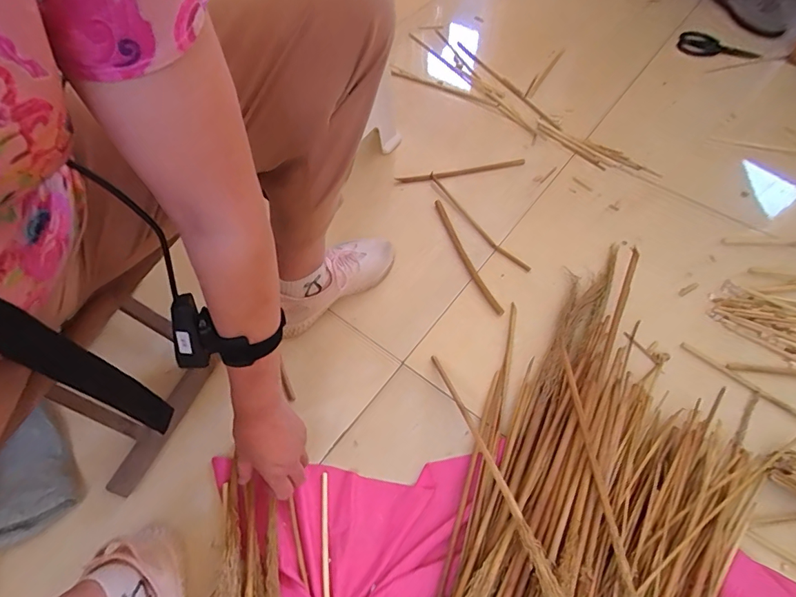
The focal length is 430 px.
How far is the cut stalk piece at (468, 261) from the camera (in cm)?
74.8
